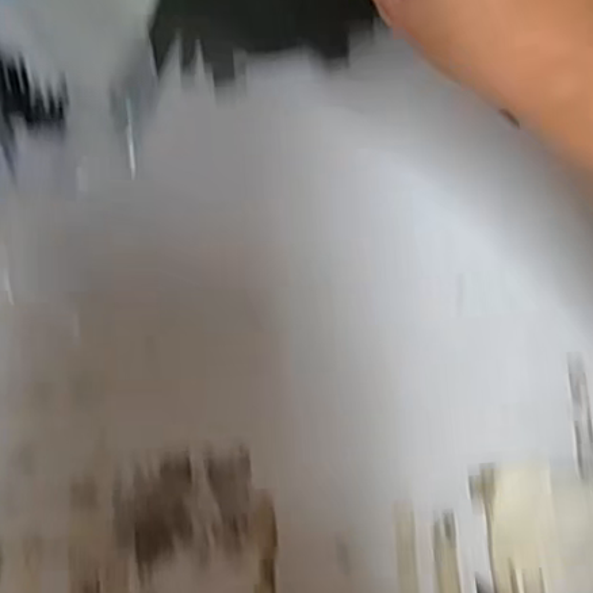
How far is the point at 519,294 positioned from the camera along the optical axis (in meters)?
0.45

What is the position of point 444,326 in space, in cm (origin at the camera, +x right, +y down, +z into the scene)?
(8.0, 1.7, 44.9)

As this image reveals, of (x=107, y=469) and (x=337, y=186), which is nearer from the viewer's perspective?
(x=107, y=469)

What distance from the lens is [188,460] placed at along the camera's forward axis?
429 millimetres

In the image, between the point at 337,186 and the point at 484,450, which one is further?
the point at 337,186

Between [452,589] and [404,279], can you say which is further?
[404,279]

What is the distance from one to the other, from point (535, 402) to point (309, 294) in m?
0.13

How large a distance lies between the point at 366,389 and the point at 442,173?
0.420 ft

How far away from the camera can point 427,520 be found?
1.369 feet

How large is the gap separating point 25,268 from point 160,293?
73 millimetres

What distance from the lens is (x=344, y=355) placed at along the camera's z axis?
0.45 metres

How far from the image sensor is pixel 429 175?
1.534ft

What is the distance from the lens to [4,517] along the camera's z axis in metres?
0.42

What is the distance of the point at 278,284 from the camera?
1.520 feet

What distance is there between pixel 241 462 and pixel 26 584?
0.12 meters

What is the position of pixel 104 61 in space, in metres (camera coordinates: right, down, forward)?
(-0.111, -0.136, 0.485)

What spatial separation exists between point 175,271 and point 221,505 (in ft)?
0.42

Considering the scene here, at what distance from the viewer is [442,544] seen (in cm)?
41.4

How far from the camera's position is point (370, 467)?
42.9cm

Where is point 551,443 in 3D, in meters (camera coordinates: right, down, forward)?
(0.130, 0.075, 0.426)

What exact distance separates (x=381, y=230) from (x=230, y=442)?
14.2 centimetres
